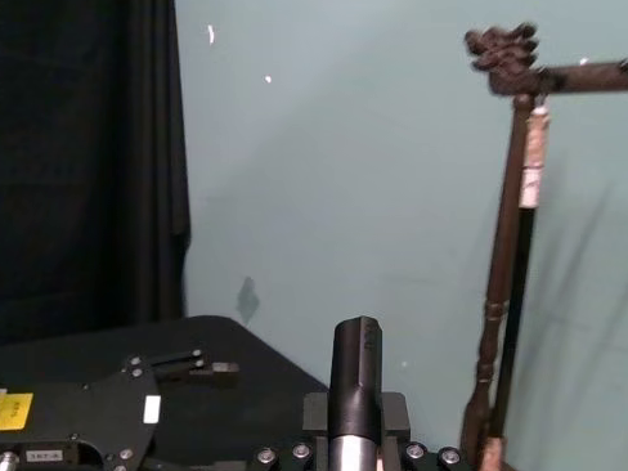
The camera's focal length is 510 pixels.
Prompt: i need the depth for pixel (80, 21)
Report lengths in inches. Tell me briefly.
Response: The range from the camera to pixel (80, 21) is 34.9 in.

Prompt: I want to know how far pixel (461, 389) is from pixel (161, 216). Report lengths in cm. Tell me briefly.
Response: The distance from pixel (461, 389) to pixel (161, 216) is 67.1 cm.

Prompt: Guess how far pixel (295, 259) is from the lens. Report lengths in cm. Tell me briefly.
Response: The camera is separated from pixel (295, 259) by 68.4 cm.

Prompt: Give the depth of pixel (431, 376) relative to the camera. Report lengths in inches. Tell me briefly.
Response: In this image, the depth of pixel (431, 376) is roughly 19.4 in.

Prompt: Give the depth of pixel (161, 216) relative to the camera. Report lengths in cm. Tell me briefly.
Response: The camera sees pixel (161, 216) at a depth of 95.5 cm.

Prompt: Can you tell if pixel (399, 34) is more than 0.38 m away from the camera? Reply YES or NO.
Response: YES.

